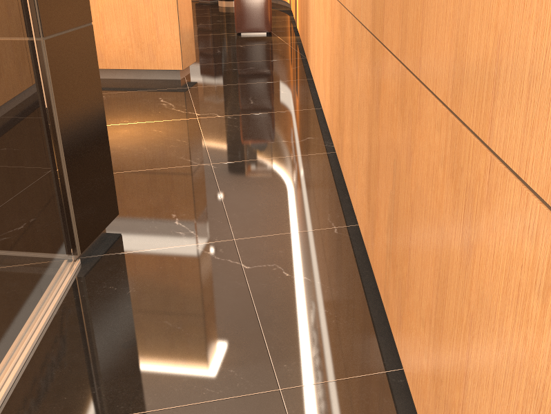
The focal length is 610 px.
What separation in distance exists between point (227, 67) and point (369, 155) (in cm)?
422

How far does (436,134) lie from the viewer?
132 centimetres

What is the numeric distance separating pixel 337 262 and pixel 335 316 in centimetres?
39

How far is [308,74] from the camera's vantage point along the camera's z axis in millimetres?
5816

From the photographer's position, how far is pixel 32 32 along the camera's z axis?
2162 mm

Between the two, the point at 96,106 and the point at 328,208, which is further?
the point at 328,208

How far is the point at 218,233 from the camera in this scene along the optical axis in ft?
9.24

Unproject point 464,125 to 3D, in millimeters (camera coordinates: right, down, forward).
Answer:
(354, -153, 1138)

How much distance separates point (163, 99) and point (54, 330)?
10.5ft

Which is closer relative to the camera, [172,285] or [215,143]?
[172,285]

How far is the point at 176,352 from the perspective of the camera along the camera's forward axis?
80.3 inches

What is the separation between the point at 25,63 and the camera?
6.86ft

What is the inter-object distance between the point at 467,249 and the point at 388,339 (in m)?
1.00

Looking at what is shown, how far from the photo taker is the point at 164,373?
194 cm

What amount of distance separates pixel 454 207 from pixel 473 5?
1.26ft

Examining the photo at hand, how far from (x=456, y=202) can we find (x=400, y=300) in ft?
2.15

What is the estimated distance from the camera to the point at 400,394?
5.99ft

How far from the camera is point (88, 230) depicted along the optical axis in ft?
8.56

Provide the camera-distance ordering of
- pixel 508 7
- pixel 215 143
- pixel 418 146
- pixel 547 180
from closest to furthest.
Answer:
pixel 547 180, pixel 508 7, pixel 418 146, pixel 215 143

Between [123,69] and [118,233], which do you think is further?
[123,69]

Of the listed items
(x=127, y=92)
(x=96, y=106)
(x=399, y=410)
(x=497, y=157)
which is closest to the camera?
(x=497, y=157)

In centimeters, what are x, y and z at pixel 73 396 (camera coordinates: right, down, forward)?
(-60, 57, 186)

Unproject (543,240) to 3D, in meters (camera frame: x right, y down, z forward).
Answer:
(0.36, 0.04, 0.81)
